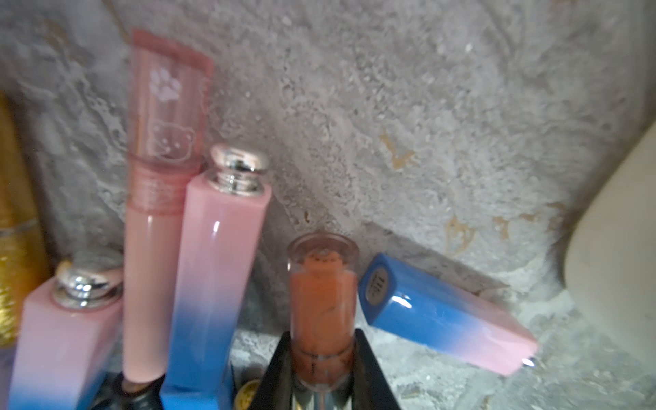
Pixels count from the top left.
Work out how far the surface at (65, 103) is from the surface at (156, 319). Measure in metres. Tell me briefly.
Taking depth into account, the surface at (65, 103) and the surface at (156, 319) are 0.064 meters apart.
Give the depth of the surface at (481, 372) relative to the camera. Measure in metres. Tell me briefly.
The distance from the camera to the surface at (481, 372) is 0.122 meters.
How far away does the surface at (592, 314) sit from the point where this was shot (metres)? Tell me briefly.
The depth of the surface at (592, 314) is 0.091 meters.
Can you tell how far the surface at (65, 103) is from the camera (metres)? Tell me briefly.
The z-distance from the camera to the surface at (65, 103) is 0.064 meters.
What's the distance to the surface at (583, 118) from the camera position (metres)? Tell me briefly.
The surface at (583, 118) is at a depth of 0.080 meters.
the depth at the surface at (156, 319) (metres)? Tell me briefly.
The estimated depth of the surface at (156, 319) from the camera is 0.072 meters.
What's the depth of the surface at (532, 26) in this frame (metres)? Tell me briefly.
The surface at (532, 26) sits 0.069 meters from the camera.
